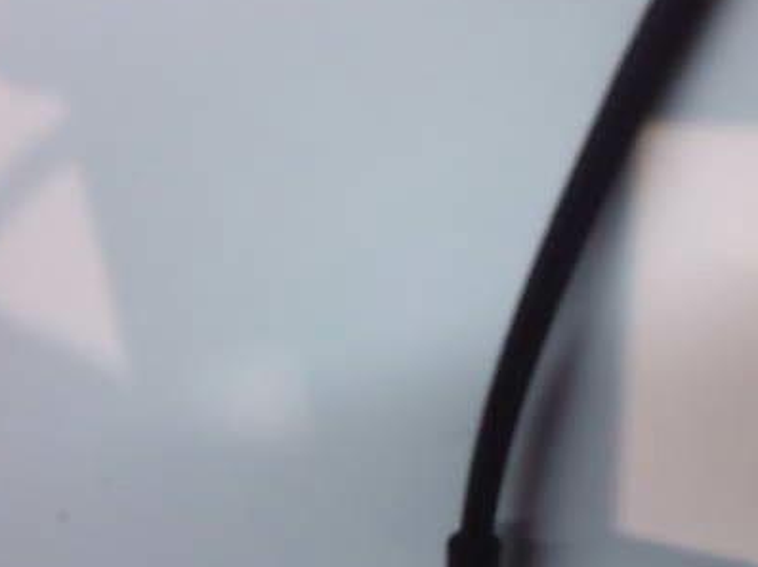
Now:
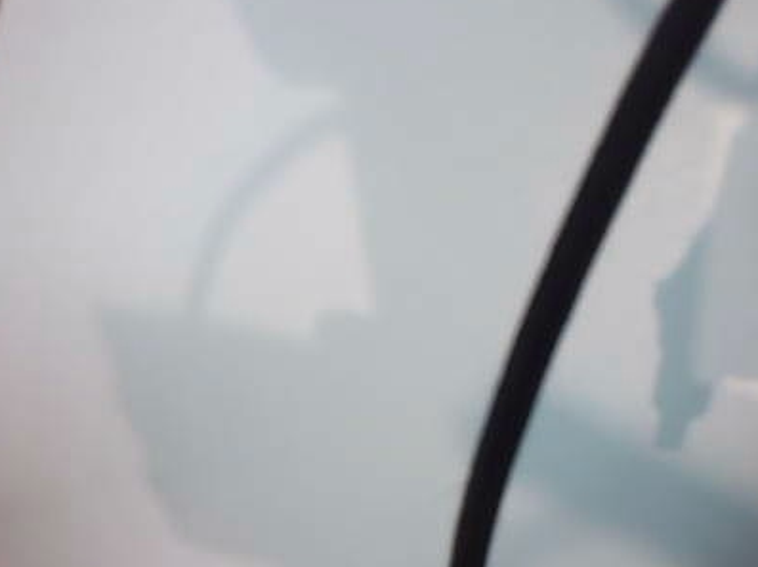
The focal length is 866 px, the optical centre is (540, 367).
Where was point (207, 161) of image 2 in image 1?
out of view
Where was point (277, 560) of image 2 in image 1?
out of view
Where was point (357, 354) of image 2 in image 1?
out of view
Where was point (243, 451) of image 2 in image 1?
out of view
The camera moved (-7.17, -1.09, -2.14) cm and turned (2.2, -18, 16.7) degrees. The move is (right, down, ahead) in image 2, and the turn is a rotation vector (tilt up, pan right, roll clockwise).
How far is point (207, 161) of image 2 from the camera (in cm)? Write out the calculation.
Same point in image 1: out of view, so can't triangulate
Depth by eye ≈ 15.2 cm
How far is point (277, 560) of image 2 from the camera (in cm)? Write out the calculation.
Same point in image 1: out of view, so can't triangulate
Depth by eye ≈ 21.7 cm
